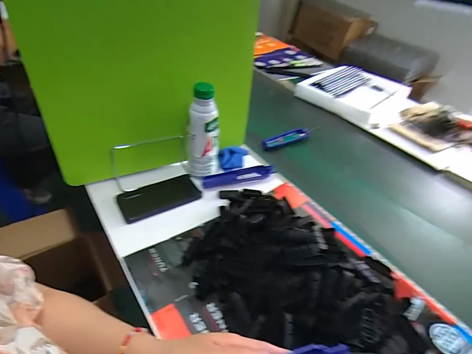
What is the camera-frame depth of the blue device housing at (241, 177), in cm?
62.4
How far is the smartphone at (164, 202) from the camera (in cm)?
55.3
